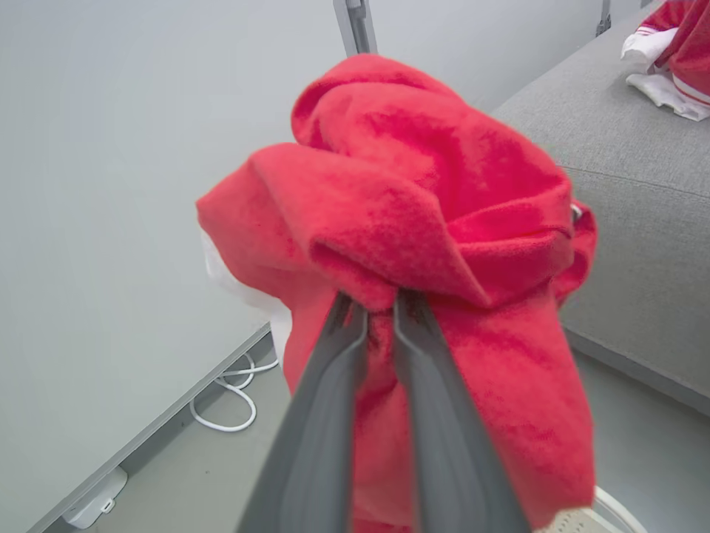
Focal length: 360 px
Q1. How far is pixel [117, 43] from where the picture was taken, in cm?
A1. 41 cm

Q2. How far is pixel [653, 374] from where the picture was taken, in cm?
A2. 39 cm

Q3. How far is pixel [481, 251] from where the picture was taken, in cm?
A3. 8 cm

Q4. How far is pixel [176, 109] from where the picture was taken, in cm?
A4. 47 cm

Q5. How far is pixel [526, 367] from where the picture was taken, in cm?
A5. 8 cm

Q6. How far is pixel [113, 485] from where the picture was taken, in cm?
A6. 61 cm

